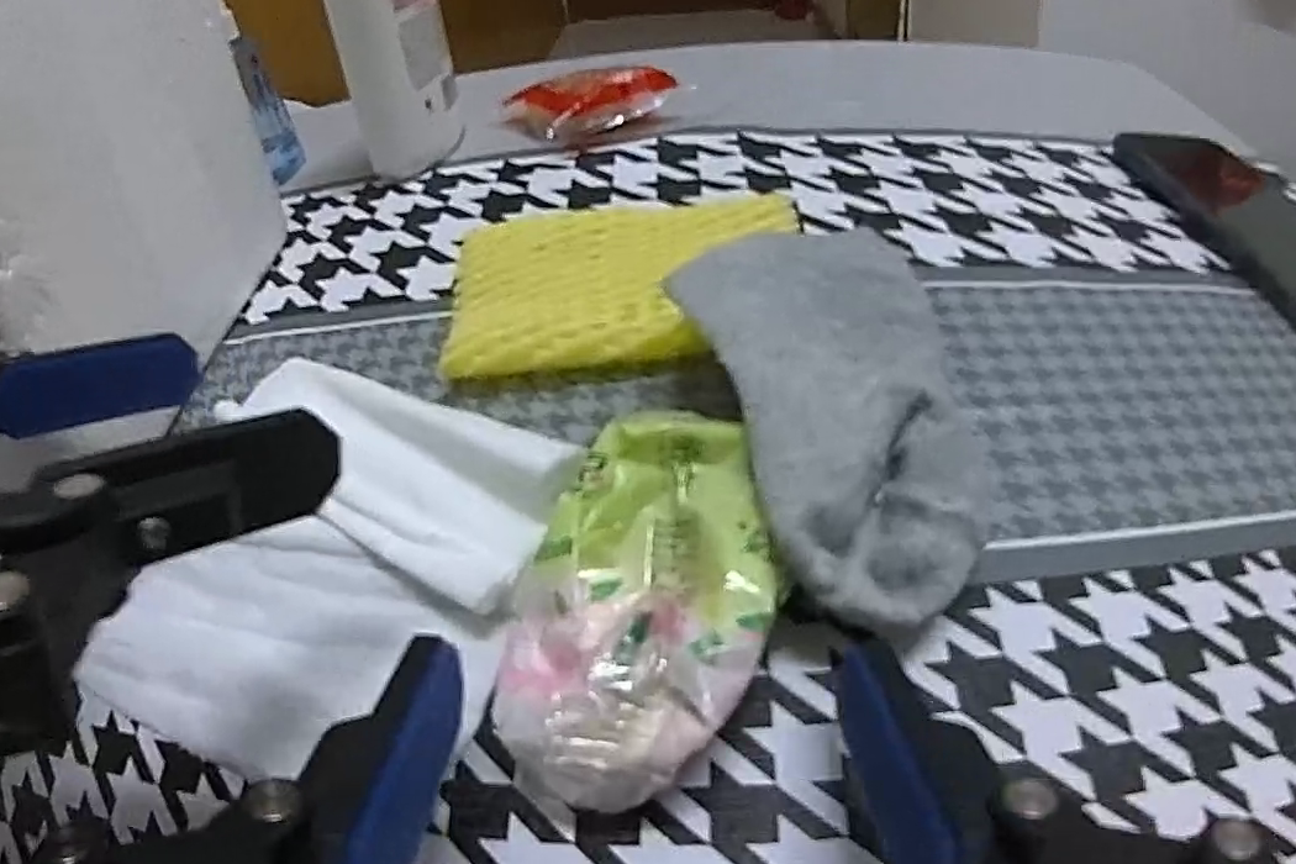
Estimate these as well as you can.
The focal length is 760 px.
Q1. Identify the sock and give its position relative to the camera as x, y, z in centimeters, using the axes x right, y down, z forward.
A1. (3.9, -0.5, 14.4)

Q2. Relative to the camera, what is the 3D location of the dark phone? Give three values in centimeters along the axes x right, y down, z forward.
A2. (24.4, -8.4, 21.8)

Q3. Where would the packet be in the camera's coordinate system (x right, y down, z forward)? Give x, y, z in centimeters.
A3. (0.0, 2.4, 13.0)

